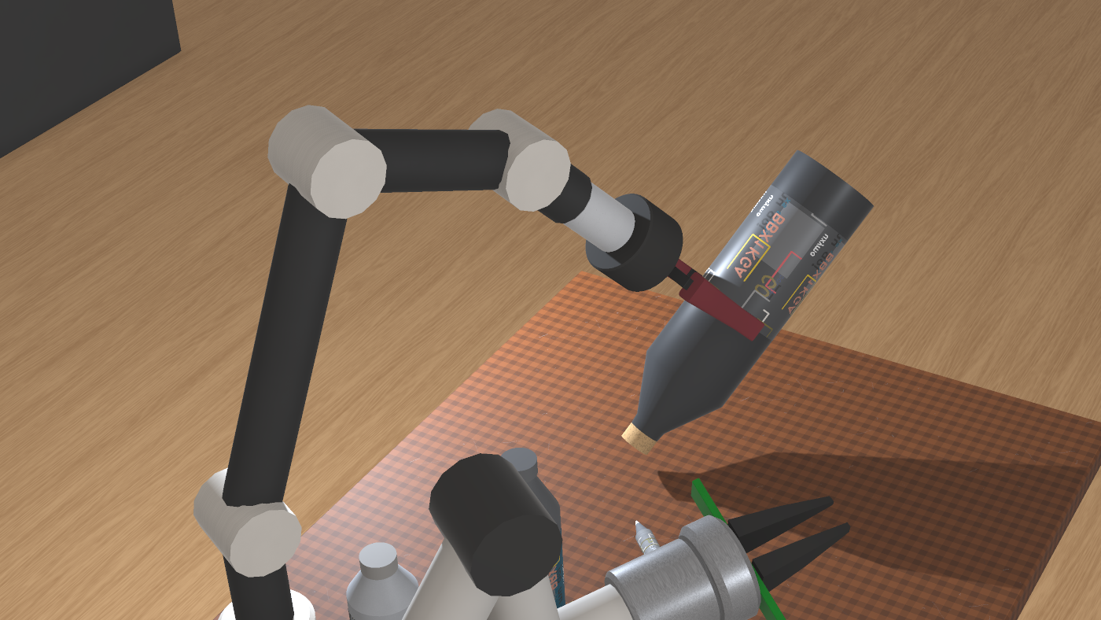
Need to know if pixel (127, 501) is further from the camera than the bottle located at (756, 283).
Yes
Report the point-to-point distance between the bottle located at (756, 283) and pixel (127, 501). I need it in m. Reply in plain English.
My estimate is 1.48 metres.
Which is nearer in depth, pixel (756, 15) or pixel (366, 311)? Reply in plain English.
The closer one is pixel (366, 311).
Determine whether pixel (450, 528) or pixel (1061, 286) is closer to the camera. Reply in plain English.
I'd say pixel (450, 528).
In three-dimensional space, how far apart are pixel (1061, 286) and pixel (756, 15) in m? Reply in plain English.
~1.27 metres
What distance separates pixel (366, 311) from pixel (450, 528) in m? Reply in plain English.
2.08 metres
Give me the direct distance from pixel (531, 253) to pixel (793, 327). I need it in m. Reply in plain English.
Roughly 0.54 metres in a straight line.
